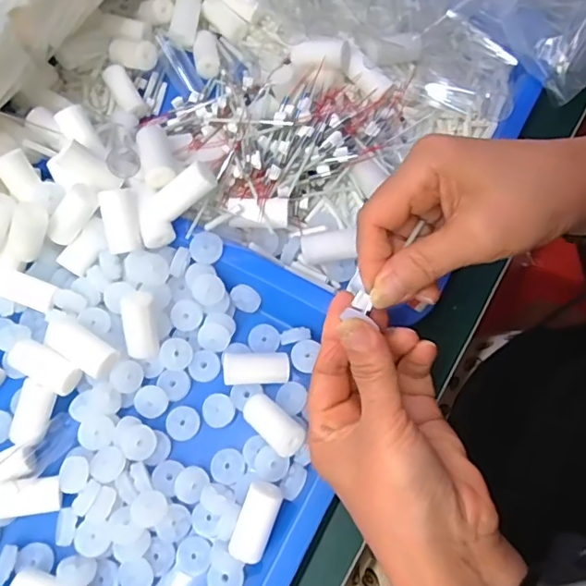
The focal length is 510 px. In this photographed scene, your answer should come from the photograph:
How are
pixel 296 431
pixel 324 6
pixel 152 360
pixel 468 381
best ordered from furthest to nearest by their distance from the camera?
pixel 468 381 > pixel 324 6 > pixel 152 360 > pixel 296 431

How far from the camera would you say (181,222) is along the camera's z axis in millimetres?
349

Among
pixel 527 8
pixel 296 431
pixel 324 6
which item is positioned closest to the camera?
pixel 296 431

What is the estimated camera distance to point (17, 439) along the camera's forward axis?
31.6cm

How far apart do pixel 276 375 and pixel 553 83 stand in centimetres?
28.6

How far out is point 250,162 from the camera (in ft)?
1.11

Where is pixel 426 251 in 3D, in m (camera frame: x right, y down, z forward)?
(0.064, -0.020, 0.247)

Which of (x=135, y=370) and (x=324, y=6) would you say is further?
(x=324, y=6)

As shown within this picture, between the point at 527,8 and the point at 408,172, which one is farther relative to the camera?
the point at 527,8

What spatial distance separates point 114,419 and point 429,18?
1.199ft

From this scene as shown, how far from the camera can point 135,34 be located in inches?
16.38

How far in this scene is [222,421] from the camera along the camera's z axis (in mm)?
325

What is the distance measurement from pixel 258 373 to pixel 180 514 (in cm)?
9.4

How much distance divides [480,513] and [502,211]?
0.447ft

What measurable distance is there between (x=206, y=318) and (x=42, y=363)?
0.337 ft

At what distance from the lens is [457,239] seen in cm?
23.8

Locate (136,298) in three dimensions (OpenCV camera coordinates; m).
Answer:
(-0.096, 0.003, 0.315)

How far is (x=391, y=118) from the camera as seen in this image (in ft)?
1.29

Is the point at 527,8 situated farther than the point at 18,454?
Yes

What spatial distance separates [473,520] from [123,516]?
7.62 inches

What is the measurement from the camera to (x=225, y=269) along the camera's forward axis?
0.34m

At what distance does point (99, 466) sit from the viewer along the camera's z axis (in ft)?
1.01

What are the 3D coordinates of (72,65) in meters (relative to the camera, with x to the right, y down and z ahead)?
(-0.175, -0.181, 0.409)
